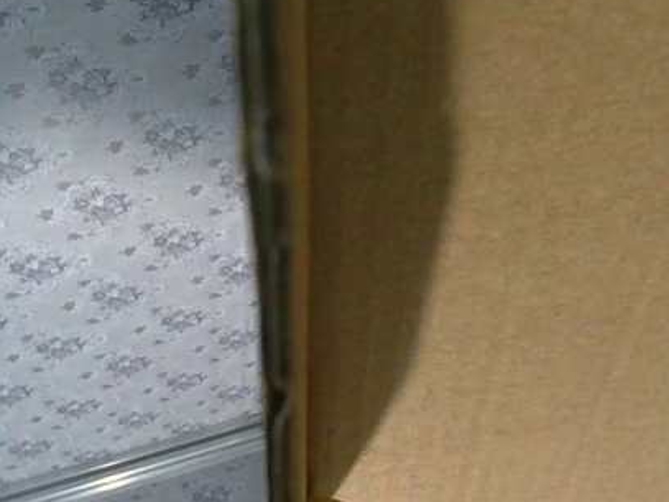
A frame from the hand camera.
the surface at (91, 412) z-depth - 73.8 cm
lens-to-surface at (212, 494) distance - 82.8 cm
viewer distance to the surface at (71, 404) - 71.3 cm
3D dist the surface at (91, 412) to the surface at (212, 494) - 20.5 cm
